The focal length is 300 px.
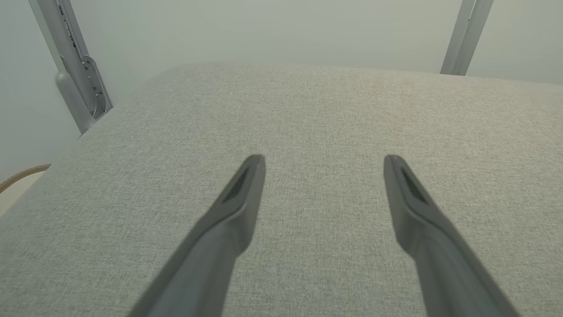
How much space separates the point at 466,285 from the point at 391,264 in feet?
0.54

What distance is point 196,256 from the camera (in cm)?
7.0

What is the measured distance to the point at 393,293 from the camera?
0.20m

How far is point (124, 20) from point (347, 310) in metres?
0.86

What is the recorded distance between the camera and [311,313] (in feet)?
0.63

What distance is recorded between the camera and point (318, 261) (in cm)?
21.4

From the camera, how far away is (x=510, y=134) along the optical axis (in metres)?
0.31

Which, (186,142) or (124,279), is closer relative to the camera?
(124,279)

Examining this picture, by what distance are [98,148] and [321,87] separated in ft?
0.91

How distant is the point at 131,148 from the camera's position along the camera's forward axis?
0.32 meters

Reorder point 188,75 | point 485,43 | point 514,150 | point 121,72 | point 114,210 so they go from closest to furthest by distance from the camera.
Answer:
1. point 114,210
2. point 514,150
3. point 188,75
4. point 485,43
5. point 121,72

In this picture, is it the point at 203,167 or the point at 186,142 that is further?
the point at 186,142

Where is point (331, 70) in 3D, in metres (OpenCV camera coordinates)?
(0.082, -0.144, 0.470)

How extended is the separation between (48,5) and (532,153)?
96.2 cm

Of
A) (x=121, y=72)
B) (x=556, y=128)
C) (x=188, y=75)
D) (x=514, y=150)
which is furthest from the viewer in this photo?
(x=121, y=72)

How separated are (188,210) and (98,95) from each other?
2.729 ft

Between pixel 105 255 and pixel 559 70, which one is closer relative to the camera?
pixel 105 255

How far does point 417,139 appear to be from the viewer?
30.6cm

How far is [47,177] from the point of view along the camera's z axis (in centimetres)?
31.4

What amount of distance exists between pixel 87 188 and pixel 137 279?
0.12 metres

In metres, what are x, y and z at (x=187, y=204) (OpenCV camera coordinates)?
(-0.077, 0.038, 0.257)

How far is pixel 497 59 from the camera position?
0.71m

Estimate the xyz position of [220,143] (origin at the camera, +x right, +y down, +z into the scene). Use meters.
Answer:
(-0.062, -0.016, 0.316)
